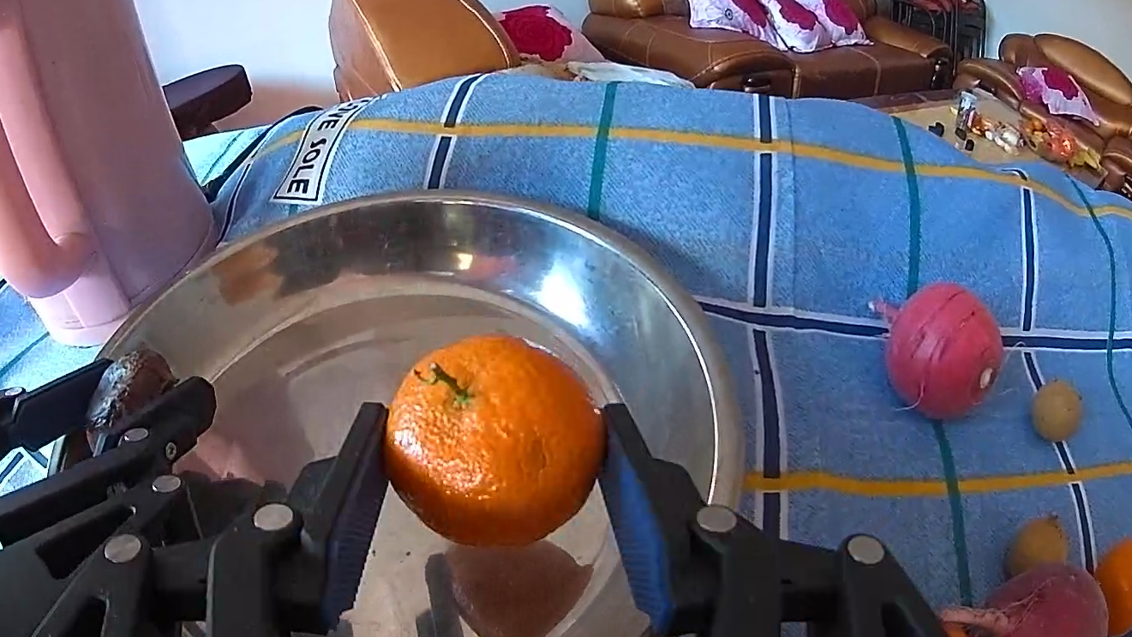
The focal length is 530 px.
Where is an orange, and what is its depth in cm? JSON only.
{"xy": [495, 435], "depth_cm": 9.5}
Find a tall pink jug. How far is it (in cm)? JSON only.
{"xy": [110, 191], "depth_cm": 21.1}
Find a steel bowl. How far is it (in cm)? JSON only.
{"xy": [305, 319], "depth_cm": 23.0}
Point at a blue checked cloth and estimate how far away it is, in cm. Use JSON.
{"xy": [791, 214], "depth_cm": 20.3}
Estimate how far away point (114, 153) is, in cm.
21.0
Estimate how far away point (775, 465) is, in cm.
14.7
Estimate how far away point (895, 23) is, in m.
2.219
